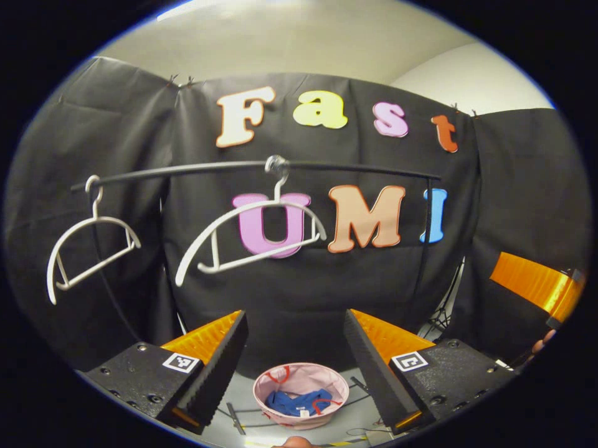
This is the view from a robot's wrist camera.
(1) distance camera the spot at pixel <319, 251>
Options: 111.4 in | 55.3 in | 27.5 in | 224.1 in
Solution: 27.5 in
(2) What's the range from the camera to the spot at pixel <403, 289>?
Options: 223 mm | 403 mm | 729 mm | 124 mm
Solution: 729 mm
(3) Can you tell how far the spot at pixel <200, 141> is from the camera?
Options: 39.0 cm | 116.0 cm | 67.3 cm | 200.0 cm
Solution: 67.3 cm
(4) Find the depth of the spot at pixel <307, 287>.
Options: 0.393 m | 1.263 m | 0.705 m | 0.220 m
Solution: 0.705 m
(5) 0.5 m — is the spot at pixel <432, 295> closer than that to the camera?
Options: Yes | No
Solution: No
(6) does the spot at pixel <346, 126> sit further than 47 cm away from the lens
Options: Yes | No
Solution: Yes
